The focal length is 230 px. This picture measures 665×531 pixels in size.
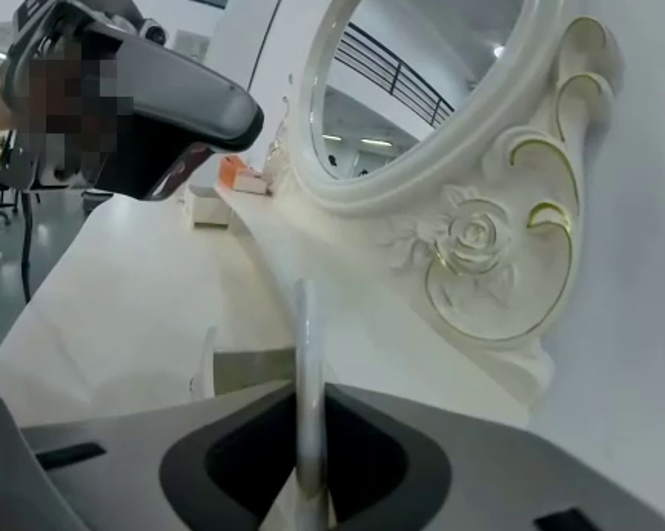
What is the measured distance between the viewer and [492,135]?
157mm

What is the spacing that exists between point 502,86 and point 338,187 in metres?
0.22

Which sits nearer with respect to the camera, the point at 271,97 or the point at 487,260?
the point at 487,260

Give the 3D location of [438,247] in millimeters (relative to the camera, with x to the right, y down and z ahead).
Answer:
(90, -15, 187)

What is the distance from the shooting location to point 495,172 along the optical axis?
0.530 ft

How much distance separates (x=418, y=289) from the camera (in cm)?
21.8

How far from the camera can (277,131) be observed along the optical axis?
508 mm

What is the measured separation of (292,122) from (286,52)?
46.1 centimetres

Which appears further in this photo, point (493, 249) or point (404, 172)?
point (404, 172)

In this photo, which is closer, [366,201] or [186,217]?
[366,201]

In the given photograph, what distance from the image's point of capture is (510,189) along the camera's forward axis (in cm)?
15.3

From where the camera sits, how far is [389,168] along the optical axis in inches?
9.60

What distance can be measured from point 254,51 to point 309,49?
76.5 centimetres

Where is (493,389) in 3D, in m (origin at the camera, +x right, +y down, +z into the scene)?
(0.128, 0.097, 0.151)

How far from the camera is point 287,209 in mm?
460

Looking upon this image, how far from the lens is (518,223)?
0.15 m

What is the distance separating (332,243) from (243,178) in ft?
0.97

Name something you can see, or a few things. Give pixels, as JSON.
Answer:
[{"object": "slim white stick", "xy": [306, 332]}]
